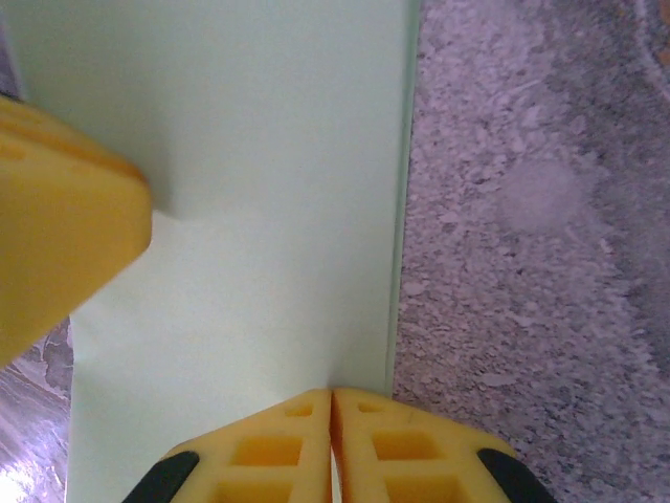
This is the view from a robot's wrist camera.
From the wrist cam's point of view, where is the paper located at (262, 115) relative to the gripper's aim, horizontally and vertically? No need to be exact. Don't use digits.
Two centimetres to the left, six centimetres up.
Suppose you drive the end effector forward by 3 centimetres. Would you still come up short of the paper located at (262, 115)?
No.
